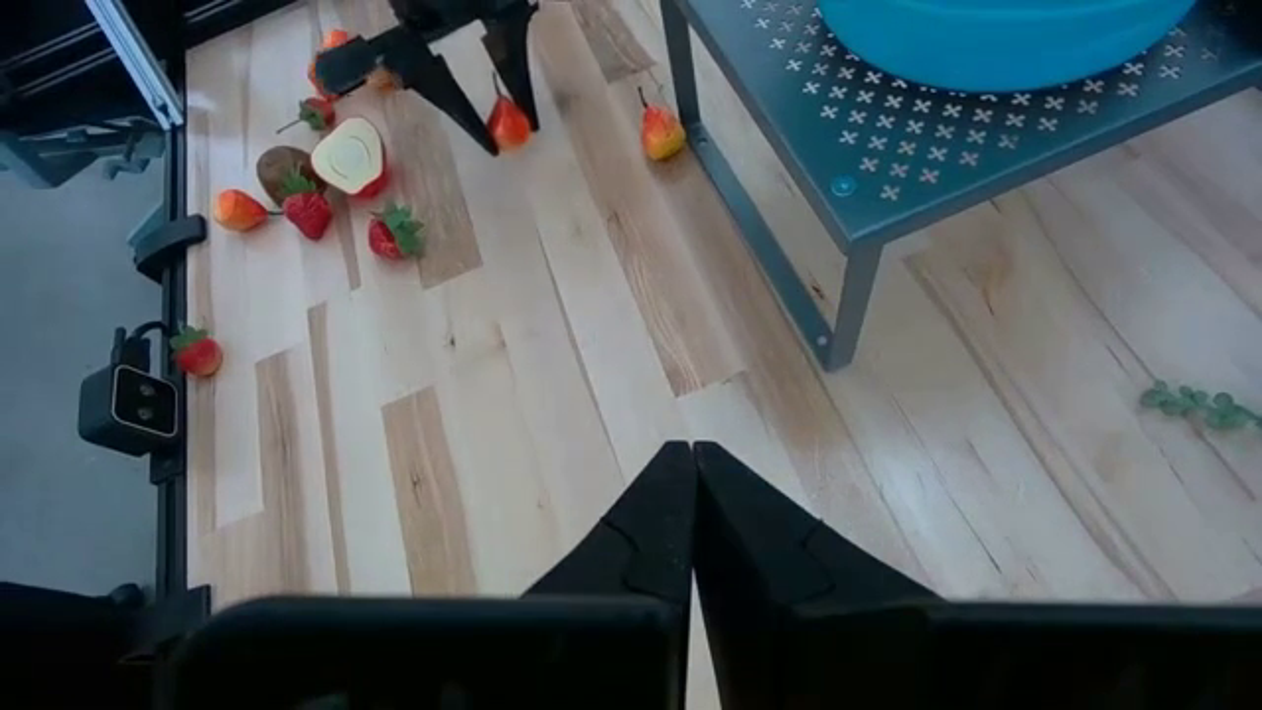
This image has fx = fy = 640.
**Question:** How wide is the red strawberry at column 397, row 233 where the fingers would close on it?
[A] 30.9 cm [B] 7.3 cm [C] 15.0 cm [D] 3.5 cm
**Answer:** [D] 3.5 cm

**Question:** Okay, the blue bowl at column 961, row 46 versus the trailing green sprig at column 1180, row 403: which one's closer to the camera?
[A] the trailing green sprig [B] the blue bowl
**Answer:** [B] the blue bowl

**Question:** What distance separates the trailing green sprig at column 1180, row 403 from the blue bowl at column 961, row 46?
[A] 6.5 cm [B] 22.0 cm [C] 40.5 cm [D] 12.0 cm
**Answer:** [B] 22.0 cm

